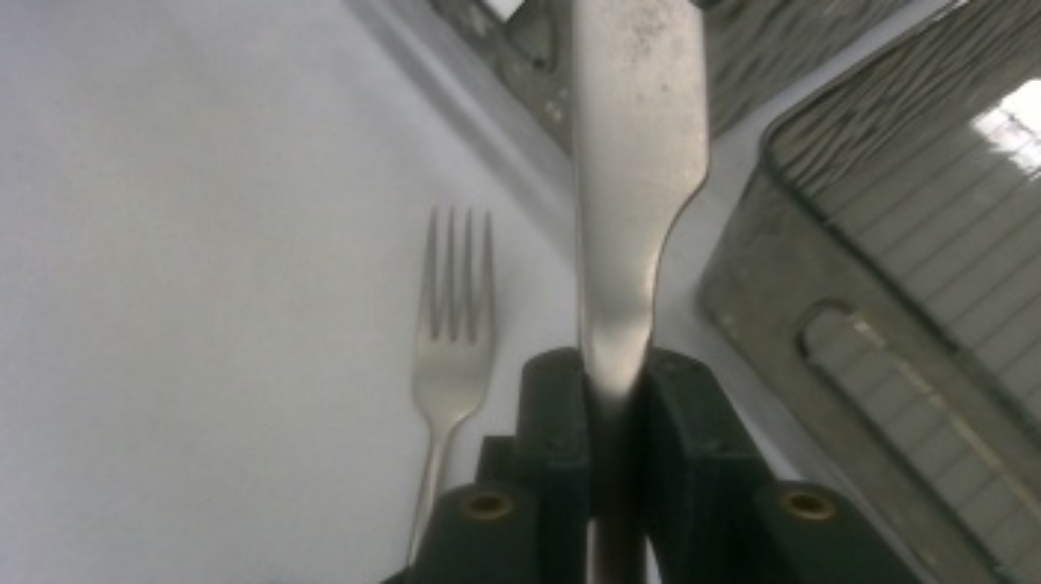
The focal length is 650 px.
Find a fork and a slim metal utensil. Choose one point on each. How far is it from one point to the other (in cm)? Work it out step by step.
Fork: pixel (455, 297), depth ≈ 20.7 cm
Slim metal utensil: pixel (639, 81), depth ≈ 9.3 cm
Gap in the image plane ≈ 4.9 cm
Depth gap = 20.7 − 9.3 = 11.4 cm
Distance = √(gap in the image plane² + depth gap²) = √(4.9² + 11.4²) = 12.4 cm
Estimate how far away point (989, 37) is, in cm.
18.9
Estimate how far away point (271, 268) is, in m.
0.210
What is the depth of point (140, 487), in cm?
18.8
